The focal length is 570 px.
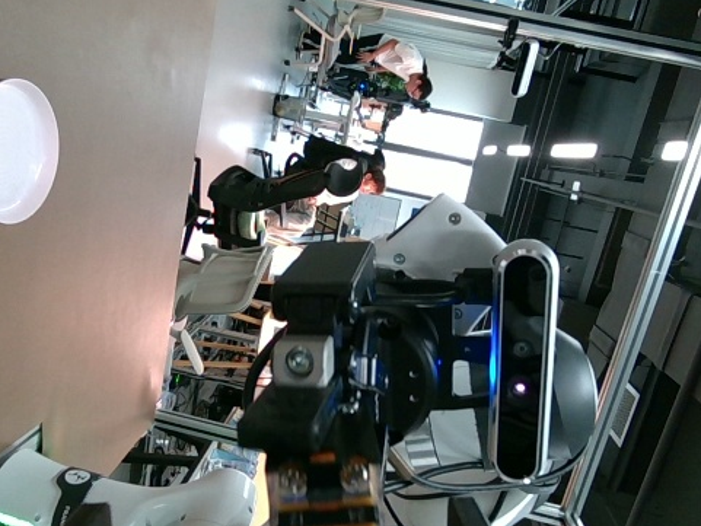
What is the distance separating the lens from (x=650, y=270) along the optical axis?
4.475 ft

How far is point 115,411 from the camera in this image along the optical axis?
125.4 centimetres

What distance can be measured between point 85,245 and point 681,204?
1.27m

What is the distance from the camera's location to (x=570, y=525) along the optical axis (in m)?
1.45

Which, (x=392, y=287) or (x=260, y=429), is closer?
(x=260, y=429)

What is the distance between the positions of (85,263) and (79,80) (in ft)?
1.03

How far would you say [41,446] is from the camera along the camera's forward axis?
3.089 feet

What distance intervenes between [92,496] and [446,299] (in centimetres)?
78.2

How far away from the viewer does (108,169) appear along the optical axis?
3.320ft

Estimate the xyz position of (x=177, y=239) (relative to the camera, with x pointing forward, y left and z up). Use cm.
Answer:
(145.4, 45.3, 6.0)

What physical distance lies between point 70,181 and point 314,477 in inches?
33.02

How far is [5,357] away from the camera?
2.608 ft

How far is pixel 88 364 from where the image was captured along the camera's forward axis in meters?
1.07

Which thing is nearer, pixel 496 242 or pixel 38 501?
pixel 496 242

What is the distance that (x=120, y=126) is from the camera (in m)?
1.02

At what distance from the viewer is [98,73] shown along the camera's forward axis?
0.91 meters

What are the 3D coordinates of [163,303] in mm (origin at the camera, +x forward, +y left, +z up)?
(1445, 488, -106)

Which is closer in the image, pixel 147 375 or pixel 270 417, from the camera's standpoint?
pixel 270 417

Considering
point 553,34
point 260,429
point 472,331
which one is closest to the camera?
point 260,429

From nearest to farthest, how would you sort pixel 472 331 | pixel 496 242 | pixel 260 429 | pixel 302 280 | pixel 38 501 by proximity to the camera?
1. pixel 260 429
2. pixel 302 280
3. pixel 472 331
4. pixel 496 242
5. pixel 38 501

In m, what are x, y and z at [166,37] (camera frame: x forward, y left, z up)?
(1.152, 0.375, 0.459)

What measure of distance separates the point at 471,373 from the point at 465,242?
8.7 cm

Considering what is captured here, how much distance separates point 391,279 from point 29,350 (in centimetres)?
77.9
